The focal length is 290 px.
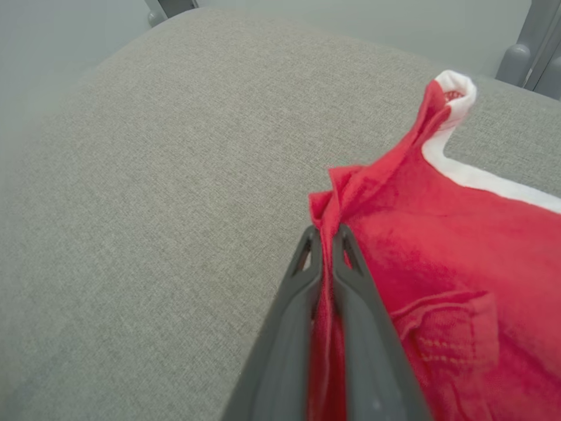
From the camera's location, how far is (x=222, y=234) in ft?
0.703

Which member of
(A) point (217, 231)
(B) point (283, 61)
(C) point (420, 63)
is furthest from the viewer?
(B) point (283, 61)

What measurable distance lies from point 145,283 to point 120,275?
2.5cm

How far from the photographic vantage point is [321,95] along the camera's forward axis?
0.877 feet

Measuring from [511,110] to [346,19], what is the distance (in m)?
0.531

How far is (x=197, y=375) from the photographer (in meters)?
0.173

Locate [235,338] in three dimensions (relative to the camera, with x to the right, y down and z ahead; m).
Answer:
(-0.027, 0.076, 0.176)

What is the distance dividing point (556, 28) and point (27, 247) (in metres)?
0.700

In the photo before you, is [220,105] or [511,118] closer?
[511,118]

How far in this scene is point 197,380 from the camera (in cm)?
17.2

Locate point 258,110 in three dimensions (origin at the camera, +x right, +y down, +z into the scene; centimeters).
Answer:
(-2.0, -9.4, 27.4)

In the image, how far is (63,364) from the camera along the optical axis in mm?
210

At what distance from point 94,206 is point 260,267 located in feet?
0.566

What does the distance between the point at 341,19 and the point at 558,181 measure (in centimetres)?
61.8

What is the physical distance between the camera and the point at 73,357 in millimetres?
209

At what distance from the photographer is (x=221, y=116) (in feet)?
0.929

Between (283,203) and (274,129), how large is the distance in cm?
7.9

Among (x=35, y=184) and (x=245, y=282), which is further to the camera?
(x=35, y=184)

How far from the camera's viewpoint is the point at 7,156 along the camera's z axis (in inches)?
14.35

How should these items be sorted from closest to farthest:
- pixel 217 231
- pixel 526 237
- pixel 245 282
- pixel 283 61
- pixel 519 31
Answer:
pixel 526 237 < pixel 245 282 < pixel 217 231 < pixel 283 61 < pixel 519 31

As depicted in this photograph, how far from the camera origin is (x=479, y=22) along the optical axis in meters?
0.431

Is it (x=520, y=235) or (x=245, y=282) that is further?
(x=245, y=282)

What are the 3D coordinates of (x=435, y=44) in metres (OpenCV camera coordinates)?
(0.295, -0.319, 0.513)
